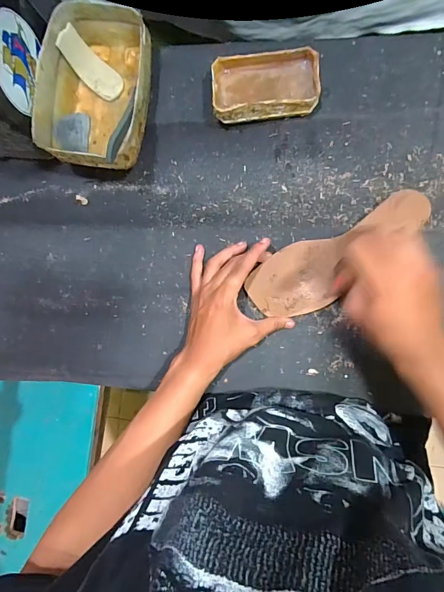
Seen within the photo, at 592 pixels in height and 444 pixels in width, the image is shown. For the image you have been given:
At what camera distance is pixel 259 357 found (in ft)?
1.571

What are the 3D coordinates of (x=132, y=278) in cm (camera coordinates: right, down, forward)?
(-12.1, -2.4, 50.4)

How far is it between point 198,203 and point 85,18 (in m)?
0.269

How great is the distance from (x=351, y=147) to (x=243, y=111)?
151 mm

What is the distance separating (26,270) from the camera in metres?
0.526

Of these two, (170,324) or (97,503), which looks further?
(170,324)

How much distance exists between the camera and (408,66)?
0.459m

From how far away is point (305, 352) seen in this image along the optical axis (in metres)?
0.472

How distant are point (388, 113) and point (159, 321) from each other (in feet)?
1.299

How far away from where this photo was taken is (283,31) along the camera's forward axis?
707 mm

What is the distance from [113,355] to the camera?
0.509 metres

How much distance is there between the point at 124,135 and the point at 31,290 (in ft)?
0.841

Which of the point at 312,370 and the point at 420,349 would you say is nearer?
the point at 420,349

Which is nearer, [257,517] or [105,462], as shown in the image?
[257,517]

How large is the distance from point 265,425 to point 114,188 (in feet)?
1.295

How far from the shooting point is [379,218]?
1.506 ft

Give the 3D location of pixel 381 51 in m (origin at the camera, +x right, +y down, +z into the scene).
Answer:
(0.200, -0.306, 0.465)

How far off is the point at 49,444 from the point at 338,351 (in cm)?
71.0

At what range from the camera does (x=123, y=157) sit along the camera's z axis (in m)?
0.445

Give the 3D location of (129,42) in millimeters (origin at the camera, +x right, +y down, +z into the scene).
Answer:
(-120, -330, 483)

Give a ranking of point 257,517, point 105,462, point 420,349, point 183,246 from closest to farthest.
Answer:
point 257,517, point 420,349, point 105,462, point 183,246

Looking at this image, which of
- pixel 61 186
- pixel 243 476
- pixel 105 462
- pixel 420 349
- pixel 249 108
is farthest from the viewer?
pixel 61 186

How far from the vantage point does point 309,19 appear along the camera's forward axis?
2.249 feet
